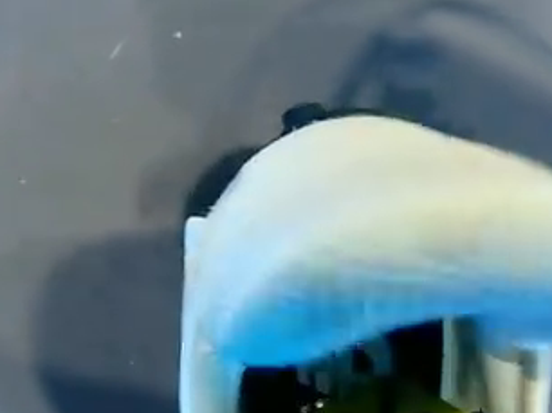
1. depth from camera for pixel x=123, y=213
139 millimetres.
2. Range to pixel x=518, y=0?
157 millimetres.
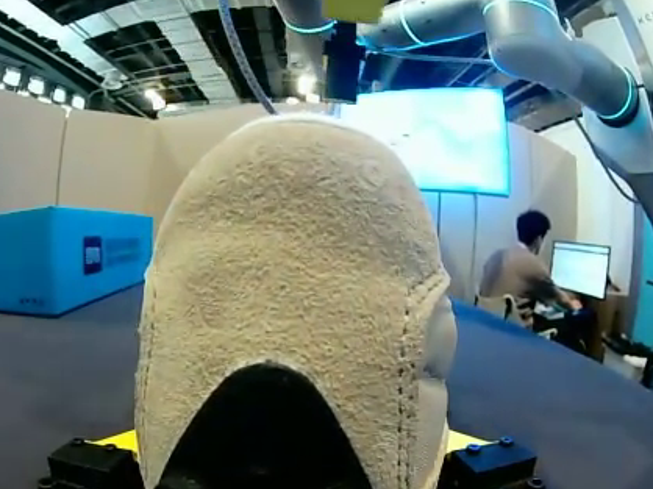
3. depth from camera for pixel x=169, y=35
3399 millimetres.
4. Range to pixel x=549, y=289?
1673 millimetres.
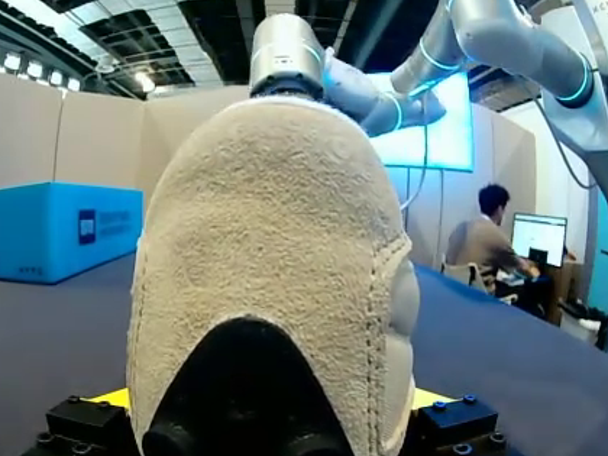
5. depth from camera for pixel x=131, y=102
2309 millimetres.
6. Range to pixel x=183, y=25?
3477 millimetres.
